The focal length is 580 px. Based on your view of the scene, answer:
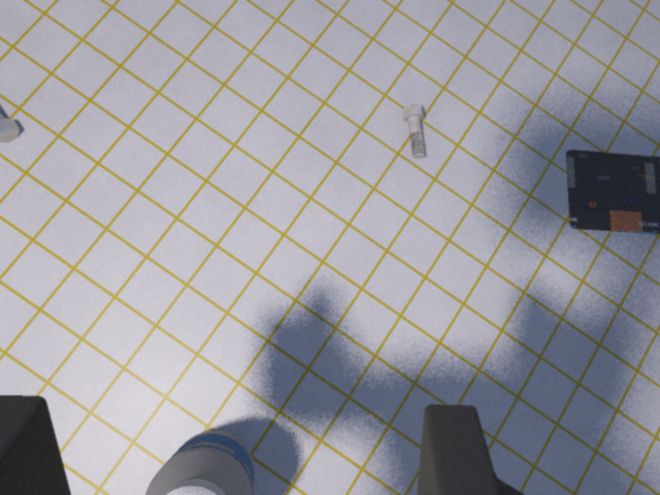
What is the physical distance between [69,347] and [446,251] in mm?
225

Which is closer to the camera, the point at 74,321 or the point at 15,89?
the point at 74,321

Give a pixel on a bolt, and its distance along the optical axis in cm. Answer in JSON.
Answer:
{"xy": [415, 127], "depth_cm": 35.9}

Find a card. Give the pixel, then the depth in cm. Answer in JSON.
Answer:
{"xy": [628, 193], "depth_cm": 37.9}

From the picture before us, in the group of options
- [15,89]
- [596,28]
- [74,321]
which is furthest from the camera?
[596,28]

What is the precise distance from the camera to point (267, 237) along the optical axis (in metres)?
0.345

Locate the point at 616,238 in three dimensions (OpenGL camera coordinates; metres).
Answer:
(0.186, 0.006, -0.372)

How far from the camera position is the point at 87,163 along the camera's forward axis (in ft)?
1.117

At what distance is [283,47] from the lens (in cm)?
37.0

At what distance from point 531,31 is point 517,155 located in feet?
0.301

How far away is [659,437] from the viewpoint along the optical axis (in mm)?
350

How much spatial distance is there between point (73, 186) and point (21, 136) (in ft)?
0.141

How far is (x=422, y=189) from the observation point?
0.363m

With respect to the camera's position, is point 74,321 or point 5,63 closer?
point 74,321

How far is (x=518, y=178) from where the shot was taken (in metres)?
0.372

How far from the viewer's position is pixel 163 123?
0.351 metres

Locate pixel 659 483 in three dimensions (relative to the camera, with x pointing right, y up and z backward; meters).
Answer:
(0.198, -0.141, -0.344)

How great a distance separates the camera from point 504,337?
13.79 inches

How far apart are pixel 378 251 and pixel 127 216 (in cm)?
15.0
